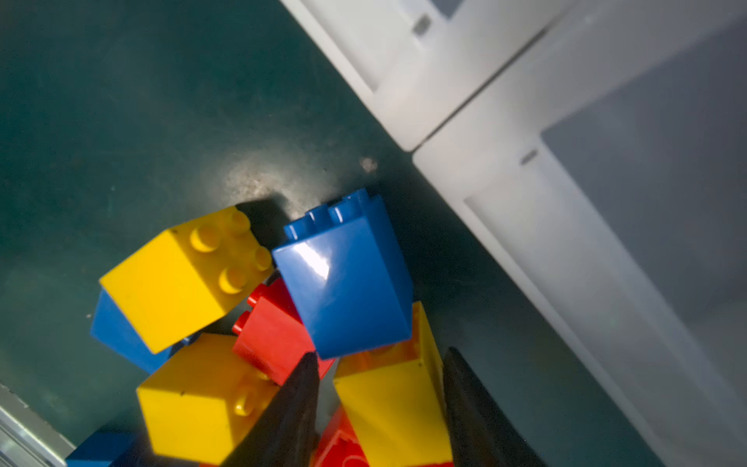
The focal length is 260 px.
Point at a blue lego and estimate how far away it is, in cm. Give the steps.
Location: (341, 261)
Endpoints: (319, 206), (371, 348)
Size in pixels = √((371 - 319)² + (348 - 206)²) = 151 px
True size ≈ 4.7 cm
Distance from the camera = focal length · true size / size in pixels = 260 · 4.7 / 151 = 8.1 cm
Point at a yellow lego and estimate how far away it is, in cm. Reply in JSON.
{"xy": [177, 286], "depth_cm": 9.0}
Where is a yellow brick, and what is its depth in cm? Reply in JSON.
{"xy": [206, 396], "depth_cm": 10.3}
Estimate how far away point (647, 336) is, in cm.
6.3
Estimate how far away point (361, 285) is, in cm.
8.2
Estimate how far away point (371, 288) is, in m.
0.082
